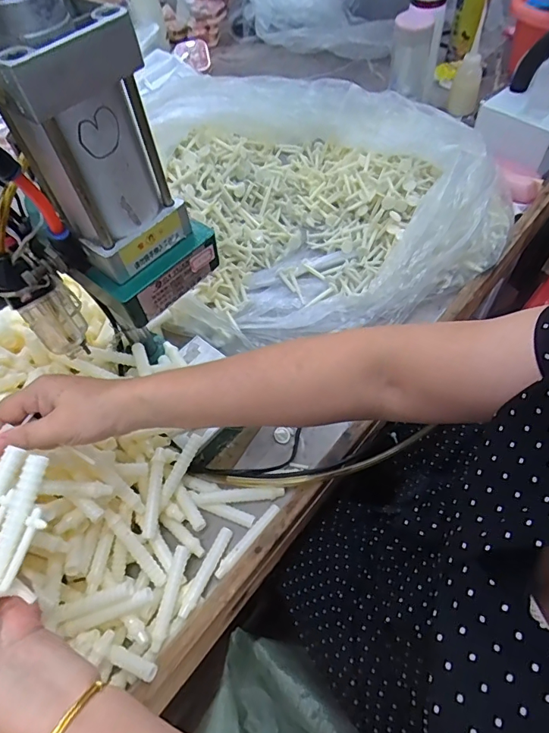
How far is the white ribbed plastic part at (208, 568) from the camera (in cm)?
46.0
